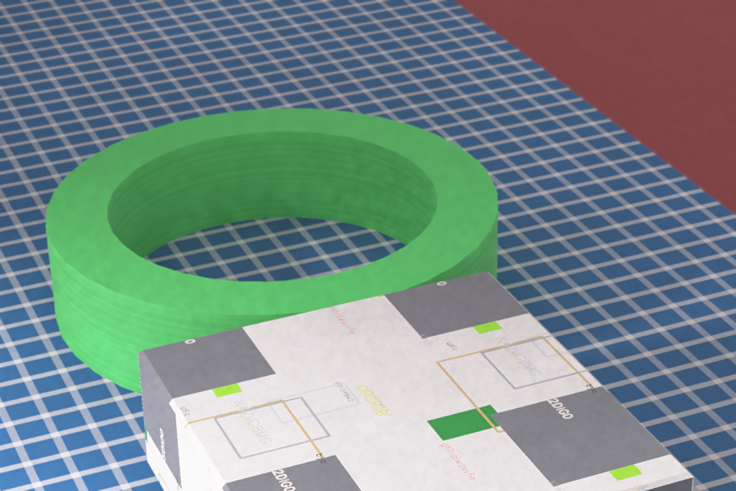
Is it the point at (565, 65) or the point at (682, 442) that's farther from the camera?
point at (565, 65)
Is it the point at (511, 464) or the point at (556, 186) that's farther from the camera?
point at (556, 186)
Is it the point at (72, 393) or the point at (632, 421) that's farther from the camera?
point at (72, 393)
